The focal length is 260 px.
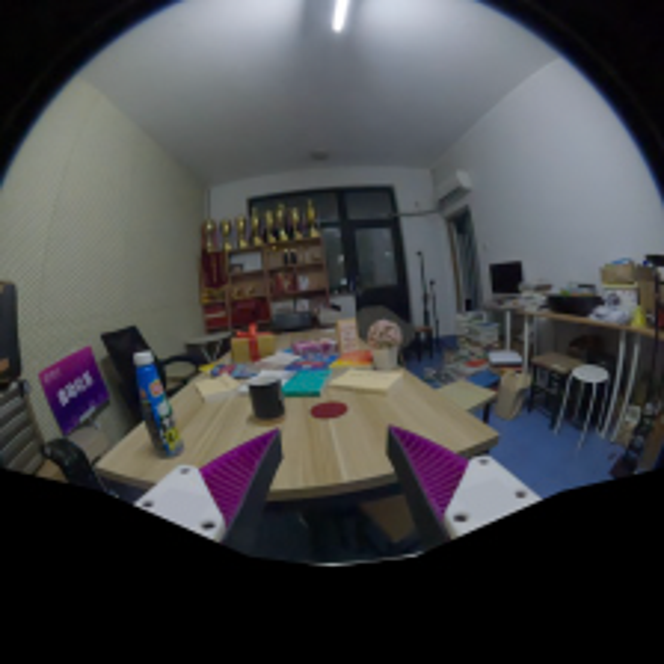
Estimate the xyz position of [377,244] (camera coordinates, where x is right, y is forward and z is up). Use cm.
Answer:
(68.0, 379.4, 132.1)

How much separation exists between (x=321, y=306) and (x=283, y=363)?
2599 millimetres

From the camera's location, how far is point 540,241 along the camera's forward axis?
173.6cm

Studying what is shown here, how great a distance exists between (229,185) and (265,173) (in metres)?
0.605

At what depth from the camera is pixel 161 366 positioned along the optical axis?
5.468ft

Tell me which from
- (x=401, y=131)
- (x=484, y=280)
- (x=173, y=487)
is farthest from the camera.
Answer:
(x=484, y=280)

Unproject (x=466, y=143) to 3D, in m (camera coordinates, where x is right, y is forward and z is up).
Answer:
(1.762, 2.367, 2.471)

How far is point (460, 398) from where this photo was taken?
114.0cm

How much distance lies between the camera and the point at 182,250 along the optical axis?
2.725 m

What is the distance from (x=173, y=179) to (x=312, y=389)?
3.192m

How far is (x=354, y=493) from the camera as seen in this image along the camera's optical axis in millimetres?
353

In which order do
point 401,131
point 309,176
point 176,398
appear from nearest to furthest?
1. point 176,398
2. point 401,131
3. point 309,176

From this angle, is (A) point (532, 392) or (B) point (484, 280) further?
(B) point (484, 280)

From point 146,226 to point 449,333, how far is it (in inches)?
177.91

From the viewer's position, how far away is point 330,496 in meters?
0.347

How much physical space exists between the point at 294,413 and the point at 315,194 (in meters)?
3.760

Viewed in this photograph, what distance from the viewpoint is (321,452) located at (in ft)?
1.403

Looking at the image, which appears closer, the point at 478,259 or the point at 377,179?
the point at 478,259

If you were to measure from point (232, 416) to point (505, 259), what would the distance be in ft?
10.156

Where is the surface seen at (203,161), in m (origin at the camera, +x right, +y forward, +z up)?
(-1.714, 2.514, 2.219)

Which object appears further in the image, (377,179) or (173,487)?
(377,179)

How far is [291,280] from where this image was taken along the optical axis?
3489 mm

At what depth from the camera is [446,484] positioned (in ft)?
0.269
